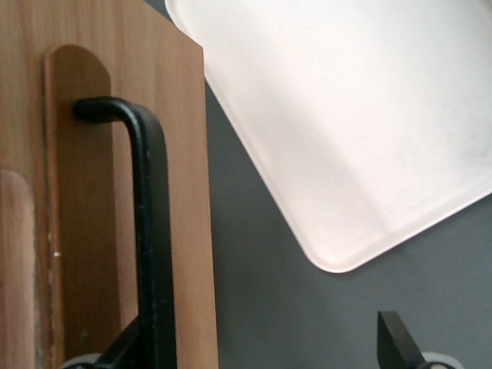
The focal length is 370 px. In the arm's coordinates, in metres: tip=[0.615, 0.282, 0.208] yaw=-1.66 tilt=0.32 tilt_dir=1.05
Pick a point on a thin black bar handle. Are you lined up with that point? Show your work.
Thin black bar handle: pixel (154, 248)
Spot straight below the gripper: (346, 243)
Error right in the image ~ -0.025 m
Error up in the image ~ 0.035 m
Image right, in the arm's axes = (cos(yaw), sin(yaw)) = (cos(-1.66), sin(-1.66)) = (-0.089, -0.996)
Image up, in the arm's axes = (-sin(yaw), cos(yaw)) = (0.996, -0.089)
Move = error right * image right + error up * image up = -0.025 * (-0.089, -0.996) + 0.035 * (0.996, -0.089) = (0.037, 0.022) m
New position = tip + move = (0.615, 0.282) + (0.037, 0.022) = (0.652, 0.304) m
Length of the move = sqrt(0.037**2 + 0.022**2) = 0.043 m
Lined up (within 0.02 m)? 0.043 >= 0.02, so no
